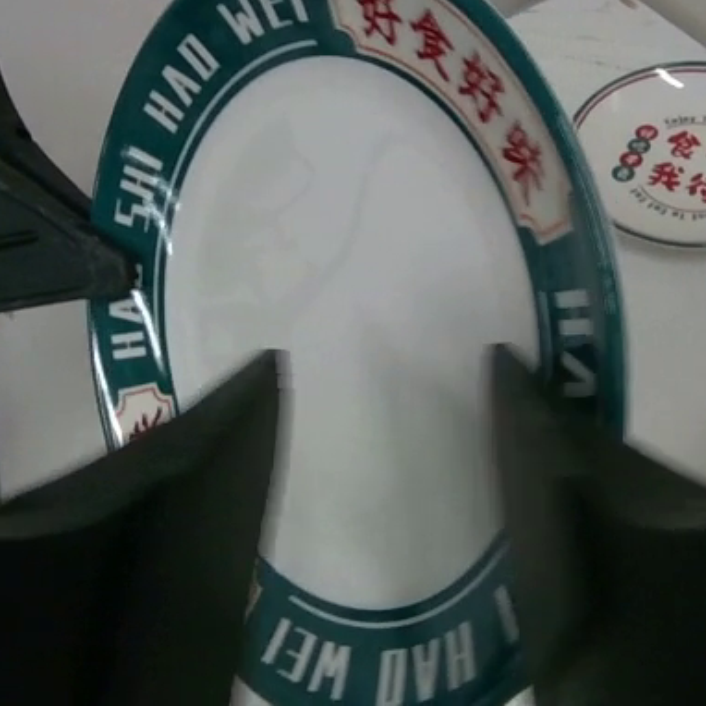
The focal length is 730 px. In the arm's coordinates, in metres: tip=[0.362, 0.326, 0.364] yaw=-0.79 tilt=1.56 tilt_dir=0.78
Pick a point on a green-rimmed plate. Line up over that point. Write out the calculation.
Green-rimmed plate: pixel (344, 180)
Where the gripper would land: (411, 422)
Gap right in the image ≈ -0.012 m
Gap up in the image ≈ 0.055 m
Image right, in the arm's axes = (cos(yaw), sin(yaw)) = (cos(-0.79), sin(-0.79)) = (0.704, -0.710)
Image up, in the arm's axes = (-sin(yaw), cos(yaw)) = (0.710, 0.704)
Move = gap right × image right + gap up × image up = -0.012 × (0.704, -0.710) + 0.055 × (0.710, 0.704) = (0.031, 0.047) m
Goal = tip + move = (0.362, 0.326) + (0.031, 0.047) = (0.393, 0.373) m
Distance to move = √(0.031² + 0.047²) = 0.056 m
Lined up before the move (within 0.02 m)? 0.056 ≥ 0.02, so no
